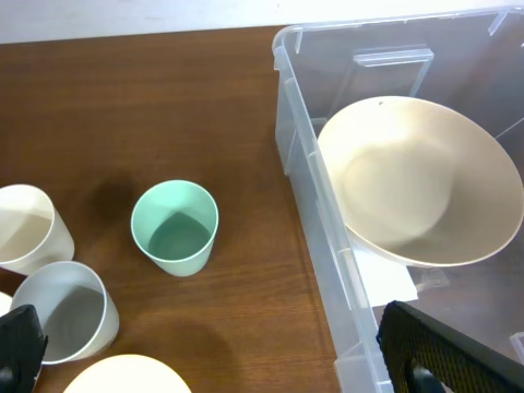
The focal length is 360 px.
Prompt: Nudge the grey cup near (67, 311) a little leftward in the picture: are the teal cup near (176, 227) and the grey cup near (67, 311) then further apart or closer together?
Response: Further apart.

Prompt: Printing this photo line by line beginning at the top, would the grey cup near (67, 311) start printing later than the teal cup near (176, 227)?
Response: Yes.

Prompt: In a 1x2 grid whose cells are indexed by decreasing x, which cell contains the teal cup near (176, 227), column 1 or column 0?
Response: Column 1.

Prompt: From the camera's view, to sweep the cream cup near (18, 227) away from the gripper, do you sweep to the right?
Response: No.

